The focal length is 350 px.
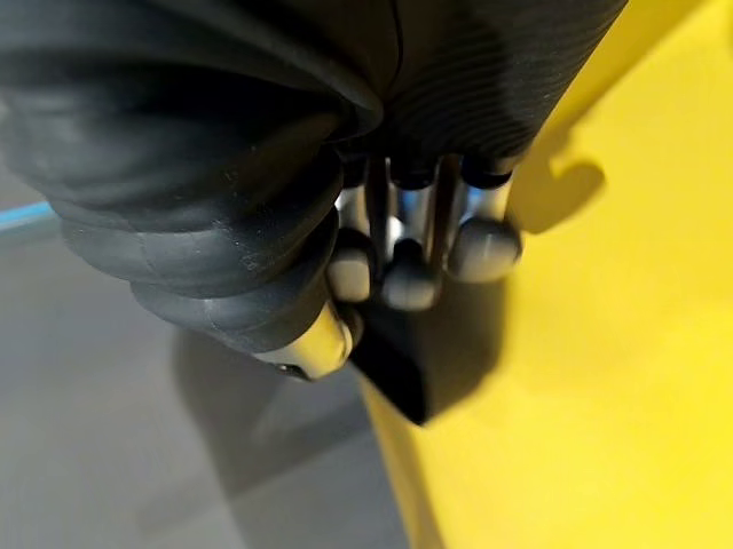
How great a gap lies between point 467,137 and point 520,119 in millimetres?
11

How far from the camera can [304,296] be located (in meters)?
0.069

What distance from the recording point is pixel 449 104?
7.0 cm

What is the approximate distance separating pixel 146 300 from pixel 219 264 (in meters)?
0.024

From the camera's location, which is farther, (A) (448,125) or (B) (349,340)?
(B) (349,340)

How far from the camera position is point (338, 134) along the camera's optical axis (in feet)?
0.212

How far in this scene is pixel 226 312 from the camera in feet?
0.203

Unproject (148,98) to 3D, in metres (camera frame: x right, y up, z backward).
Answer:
(-0.021, 0.020, -0.036)

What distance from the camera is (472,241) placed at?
0.338 feet

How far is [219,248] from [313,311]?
31 millimetres

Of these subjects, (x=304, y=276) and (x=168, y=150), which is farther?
(x=304, y=276)

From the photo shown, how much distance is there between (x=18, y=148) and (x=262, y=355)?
55 mm

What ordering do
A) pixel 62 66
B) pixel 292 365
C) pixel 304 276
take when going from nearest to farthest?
1. pixel 62 66
2. pixel 304 276
3. pixel 292 365

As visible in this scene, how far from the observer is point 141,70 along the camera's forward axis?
0.035 meters

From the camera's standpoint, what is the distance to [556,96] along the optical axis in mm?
70

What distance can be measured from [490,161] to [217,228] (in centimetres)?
7.1

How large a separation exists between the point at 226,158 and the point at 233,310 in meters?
0.029

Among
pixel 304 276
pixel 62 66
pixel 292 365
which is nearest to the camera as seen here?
pixel 62 66

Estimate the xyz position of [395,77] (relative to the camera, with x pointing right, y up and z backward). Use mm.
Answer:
(7, 37, -61)

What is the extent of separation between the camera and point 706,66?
0.110 metres

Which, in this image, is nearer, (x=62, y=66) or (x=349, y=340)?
(x=62, y=66)

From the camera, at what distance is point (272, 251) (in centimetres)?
5.3

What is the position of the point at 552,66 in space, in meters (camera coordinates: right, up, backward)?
(0.034, 0.039, -0.061)
